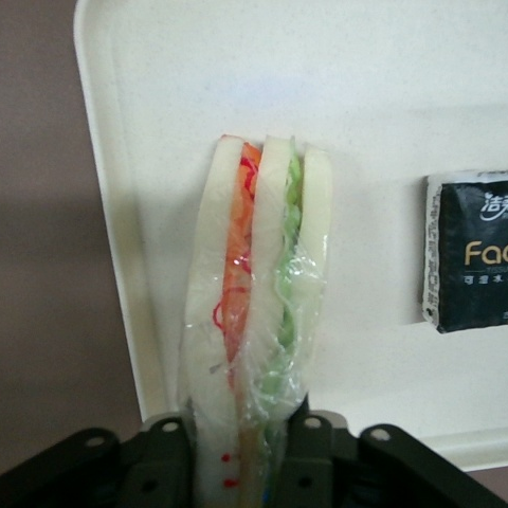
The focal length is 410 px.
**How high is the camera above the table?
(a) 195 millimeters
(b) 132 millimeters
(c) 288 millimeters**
(a)

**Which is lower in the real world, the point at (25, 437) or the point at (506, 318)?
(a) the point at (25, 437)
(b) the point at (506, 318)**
(a)

